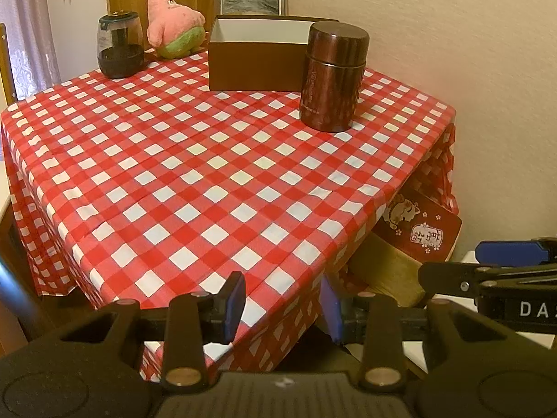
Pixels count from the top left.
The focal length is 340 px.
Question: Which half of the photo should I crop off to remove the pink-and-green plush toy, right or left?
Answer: Left

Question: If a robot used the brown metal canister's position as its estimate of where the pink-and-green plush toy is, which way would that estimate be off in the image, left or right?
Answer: Right

